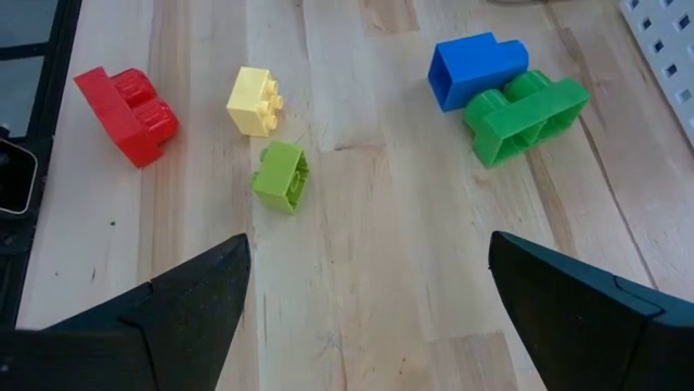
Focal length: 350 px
1. If you stood behind the lens, would the yellow brick at (255,101) be on your right compared to the blue brick at (477,67)?
No
2. If y increases upward from the bottom of the image, is the y of the blue brick at (477,67) minus the y of the light green brick at (282,174) positive or negative?
Positive
3. Suppose an object were set at the exact midpoint of the blue brick at (477,67) and the yellow brick at (255,101). Would it show up right of the blue brick at (477,67) in the image?
No
4. Where would you grab the red brick at (125,114), its right or left side, to pull it out toward the nearest side edge of the image?
Left
5. To move the red brick at (125,114) to the centre of the picture, should it be slid right or left?
Right
